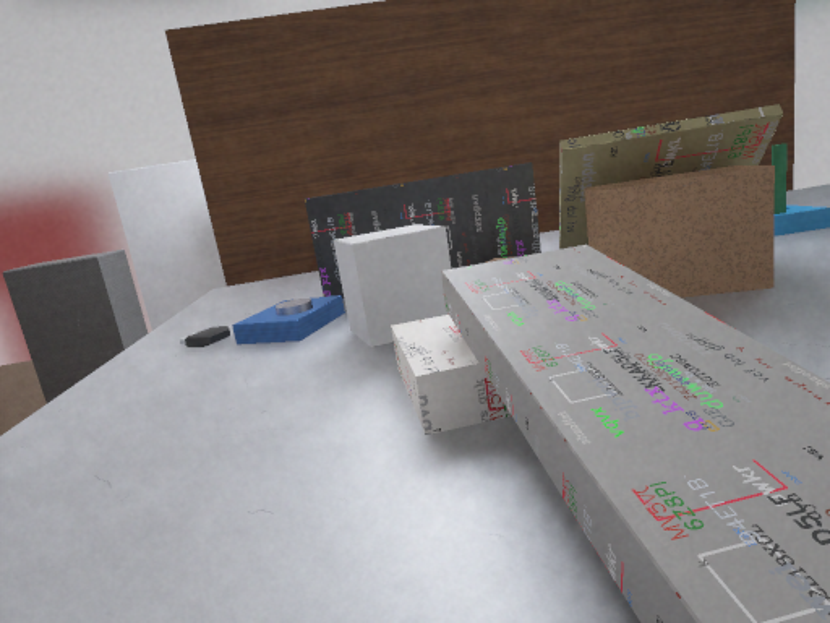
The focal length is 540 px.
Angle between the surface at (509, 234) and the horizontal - 90 deg
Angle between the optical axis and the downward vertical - 77 deg
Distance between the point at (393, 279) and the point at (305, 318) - 9.3 centimetres
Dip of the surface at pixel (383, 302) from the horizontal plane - 90 deg
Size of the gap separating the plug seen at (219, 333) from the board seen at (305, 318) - 2.1 centimetres
